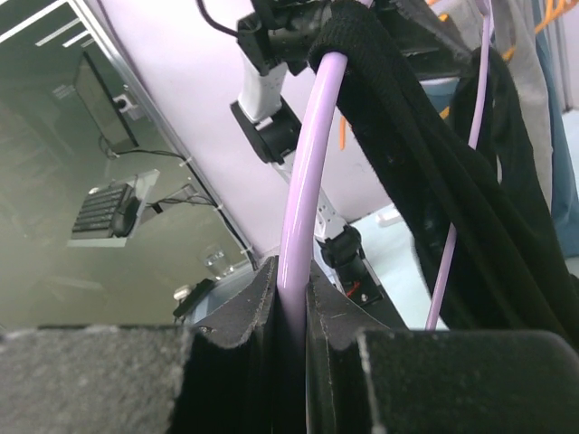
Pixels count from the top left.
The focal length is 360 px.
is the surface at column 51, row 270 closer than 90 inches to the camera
yes
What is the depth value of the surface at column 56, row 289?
about 47.3 inches
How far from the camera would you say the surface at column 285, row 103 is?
about 25.0 inches
